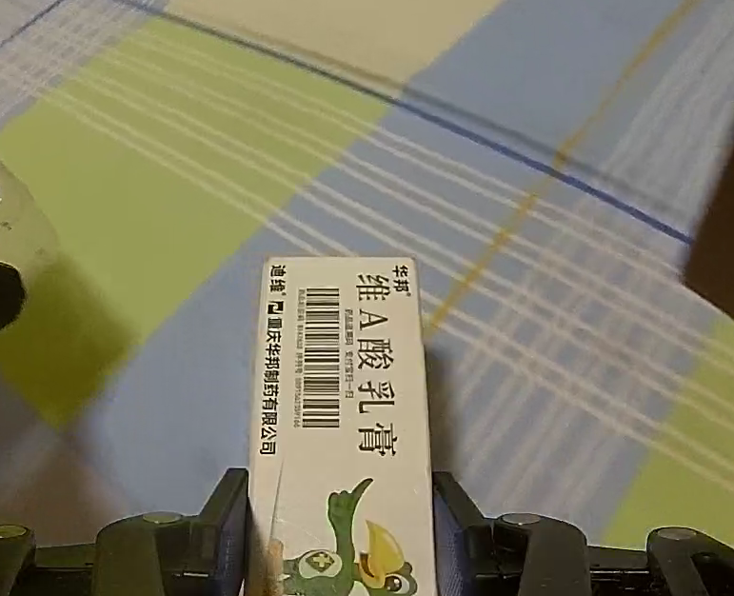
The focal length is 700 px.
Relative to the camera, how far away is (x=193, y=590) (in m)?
0.09

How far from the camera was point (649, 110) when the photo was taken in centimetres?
25.9

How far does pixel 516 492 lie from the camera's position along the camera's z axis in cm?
18.3

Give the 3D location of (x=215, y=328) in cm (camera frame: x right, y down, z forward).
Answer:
(-4.7, 1.0, 22.1)

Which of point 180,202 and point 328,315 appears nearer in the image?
point 328,315

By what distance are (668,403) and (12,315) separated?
0.598 ft

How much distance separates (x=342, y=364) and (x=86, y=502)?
3.91 inches

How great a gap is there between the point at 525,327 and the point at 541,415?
0.03 metres

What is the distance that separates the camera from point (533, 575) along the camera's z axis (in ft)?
0.27

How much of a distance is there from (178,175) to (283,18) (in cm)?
10.3

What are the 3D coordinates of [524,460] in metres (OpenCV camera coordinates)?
(0.043, 0.044, 0.188)

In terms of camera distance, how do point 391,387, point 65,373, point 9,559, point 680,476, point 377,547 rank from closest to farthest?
1. point 9,559
2. point 377,547
3. point 391,387
4. point 680,476
5. point 65,373

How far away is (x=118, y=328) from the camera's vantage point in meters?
0.22

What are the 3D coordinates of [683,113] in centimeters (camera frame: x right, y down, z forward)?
(12.5, -7.3, 25.7)

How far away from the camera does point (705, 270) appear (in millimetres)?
202

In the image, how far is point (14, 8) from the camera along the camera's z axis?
35.7 centimetres

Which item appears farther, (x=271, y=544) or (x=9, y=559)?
(x=271, y=544)

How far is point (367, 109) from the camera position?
271 mm

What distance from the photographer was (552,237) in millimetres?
229

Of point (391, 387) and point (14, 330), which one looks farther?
point (14, 330)

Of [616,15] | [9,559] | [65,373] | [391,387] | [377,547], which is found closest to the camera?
[9,559]

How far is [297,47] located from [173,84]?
0.185 ft
